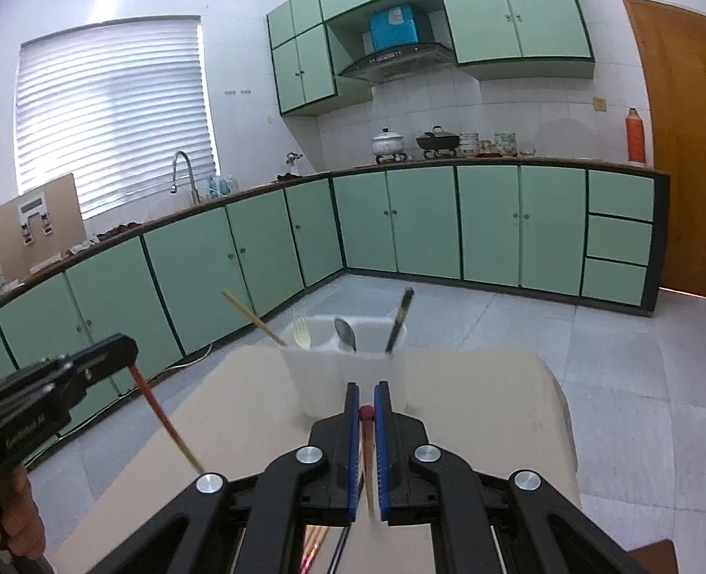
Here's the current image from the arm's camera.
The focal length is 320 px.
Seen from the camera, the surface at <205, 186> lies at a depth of 2.06 metres.
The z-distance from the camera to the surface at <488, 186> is 1.59 metres.
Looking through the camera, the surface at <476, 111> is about 1.90 metres away.
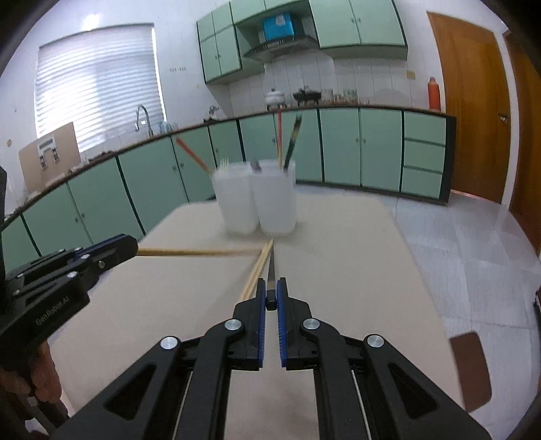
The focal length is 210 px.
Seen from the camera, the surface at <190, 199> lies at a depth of 1.77 metres.
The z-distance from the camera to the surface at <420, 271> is 0.24 metres.
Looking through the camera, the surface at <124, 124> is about 1.48 metres away.
